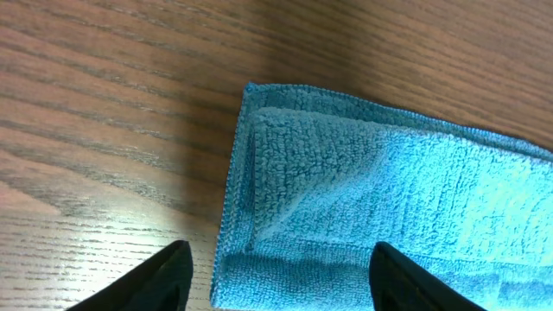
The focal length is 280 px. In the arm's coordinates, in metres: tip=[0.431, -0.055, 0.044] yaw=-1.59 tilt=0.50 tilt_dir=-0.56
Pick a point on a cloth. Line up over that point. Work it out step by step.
Cloth: at (358, 173)
Where the gripper would land: (259, 231)
Offset right in the image ≈ 0.046 m
Offset up in the image ≈ 0.025 m
Image right, in the arm's axes = (cos(yaw), sin(yaw)) = (cos(-1.59), sin(-1.59)) = (-0.019, -1.000)
Image up, in the arm's axes = (-sin(yaw), cos(yaw)) = (1.000, -0.019)
Move = offset right * image right + offset up * image up = 0.046 * (-0.019, -1.000) + 0.025 * (1.000, -0.019) = (0.024, -0.046) m
Target = tip + move = (0.431, -0.055) + (0.024, -0.046) = (0.455, -0.101) m
Length of the move = sqrt(0.024^2 + (-0.046)^2) = 0.052 m
Lined up before moving (within 0.02 m)? 0.052 >= 0.02, so no
